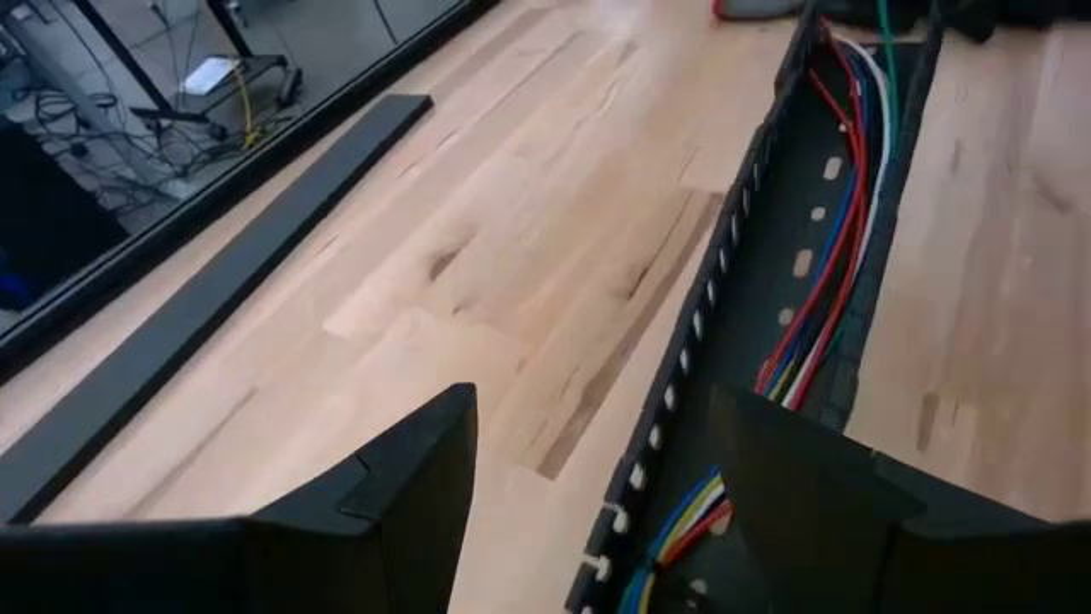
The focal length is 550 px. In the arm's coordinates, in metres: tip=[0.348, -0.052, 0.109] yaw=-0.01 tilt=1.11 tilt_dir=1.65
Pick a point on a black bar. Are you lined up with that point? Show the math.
Black bar: at (62, 442)
Spot straight below the gripper: (634, 577)
Offset right in the image ≈ -0.280 m
Offset up in the image ≈ 0.079 m
Image right, in the arm's axes = (cos(yaw), sin(yaw)) = (cos(-0.01), sin(-0.01)) = (1.000, -0.010)
Image up, in the arm's axes = (-sin(yaw), cos(yaw)) = (0.010, 1.000)
Move = offset right × image right + offset up × image up = -0.280 × (1.000, -0.010) + 0.079 × (0.010, 1.000) = (-0.279, 0.082) m
Goal = tip + move = (0.348, -0.052) + (-0.279, 0.082) = (0.069, 0.030) m
Length of the move = √((-0.279)² + 0.082²) = 0.291 m
Lined up (within 0.02 m)? 0.291 ≥ 0.02, so no
